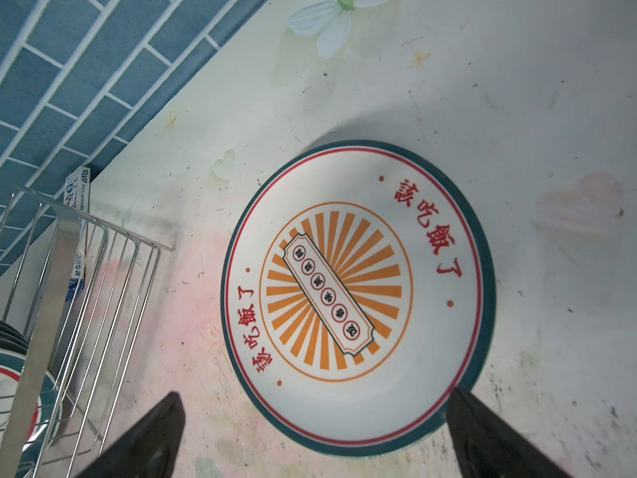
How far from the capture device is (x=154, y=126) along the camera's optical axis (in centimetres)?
38.3

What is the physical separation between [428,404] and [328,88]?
0.245 meters

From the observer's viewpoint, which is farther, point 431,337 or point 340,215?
point 340,215

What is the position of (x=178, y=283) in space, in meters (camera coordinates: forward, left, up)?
(0.298, 0.158, -0.048)

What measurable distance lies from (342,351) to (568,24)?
0.239 meters

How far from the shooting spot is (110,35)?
32.4 cm

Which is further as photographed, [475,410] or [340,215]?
[340,215]

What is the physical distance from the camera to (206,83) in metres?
0.345

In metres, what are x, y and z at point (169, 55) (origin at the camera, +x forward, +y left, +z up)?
(0.363, 0.198, 0.227)

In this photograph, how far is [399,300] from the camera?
6.34 inches

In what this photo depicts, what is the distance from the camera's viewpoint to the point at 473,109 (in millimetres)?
193

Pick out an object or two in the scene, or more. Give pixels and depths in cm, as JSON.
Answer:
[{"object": "flat plate", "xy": [358, 298], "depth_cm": 17.2}]

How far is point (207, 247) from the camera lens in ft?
0.940

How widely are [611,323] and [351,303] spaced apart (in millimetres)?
134

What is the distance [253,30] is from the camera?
12.68 inches

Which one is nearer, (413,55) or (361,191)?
(361,191)

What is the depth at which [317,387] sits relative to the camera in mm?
170

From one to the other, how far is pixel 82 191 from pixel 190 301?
317 millimetres
